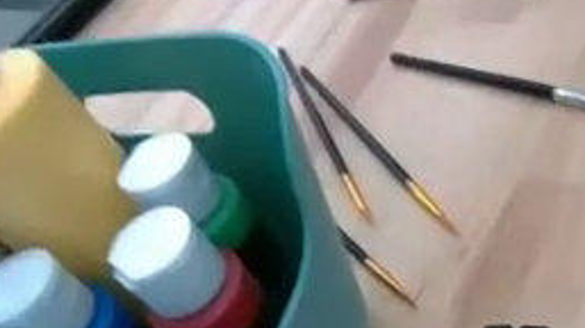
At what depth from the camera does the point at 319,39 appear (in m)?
0.458

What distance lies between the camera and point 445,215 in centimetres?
31.8

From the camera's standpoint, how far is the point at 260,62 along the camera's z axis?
23.7 centimetres

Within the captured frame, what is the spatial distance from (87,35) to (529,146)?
373mm

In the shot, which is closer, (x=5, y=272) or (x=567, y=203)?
(x=5, y=272)

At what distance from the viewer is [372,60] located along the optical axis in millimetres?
421

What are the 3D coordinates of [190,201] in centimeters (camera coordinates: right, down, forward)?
(-3.2, 1.3, 25.0)

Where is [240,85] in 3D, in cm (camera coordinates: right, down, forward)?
(-1.6, -2.6, 25.9)

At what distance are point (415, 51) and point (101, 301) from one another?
9.08 inches

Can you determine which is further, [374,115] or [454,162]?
[374,115]

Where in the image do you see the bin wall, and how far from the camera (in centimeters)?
(310, 249), 22.5 centimeters

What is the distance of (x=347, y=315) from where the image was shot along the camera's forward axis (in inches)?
10.15

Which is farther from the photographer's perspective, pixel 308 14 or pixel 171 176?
pixel 308 14

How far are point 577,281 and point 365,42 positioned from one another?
21.6 centimetres

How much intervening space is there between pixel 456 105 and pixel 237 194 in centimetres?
14.8

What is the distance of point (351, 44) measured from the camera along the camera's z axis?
0.441 meters

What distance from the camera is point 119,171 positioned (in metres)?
0.267

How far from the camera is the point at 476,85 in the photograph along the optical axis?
0.368 meters
